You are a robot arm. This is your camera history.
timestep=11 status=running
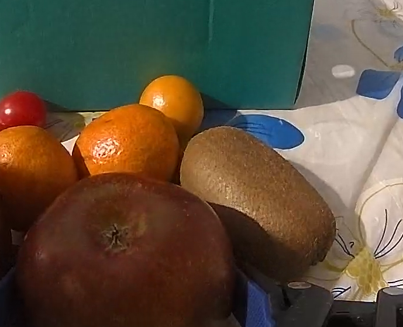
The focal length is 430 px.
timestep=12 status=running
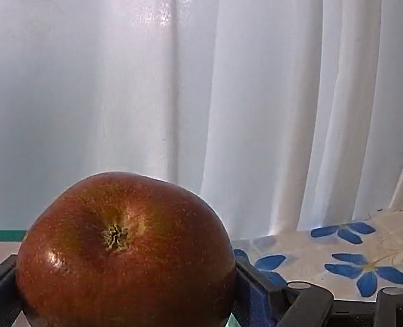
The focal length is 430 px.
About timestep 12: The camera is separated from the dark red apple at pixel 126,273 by 10 cm.
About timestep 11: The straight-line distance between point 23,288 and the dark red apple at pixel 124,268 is 3 cm.
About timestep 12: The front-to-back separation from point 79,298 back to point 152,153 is 41 cm.
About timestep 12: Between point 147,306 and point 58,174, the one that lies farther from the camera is point 58,174.
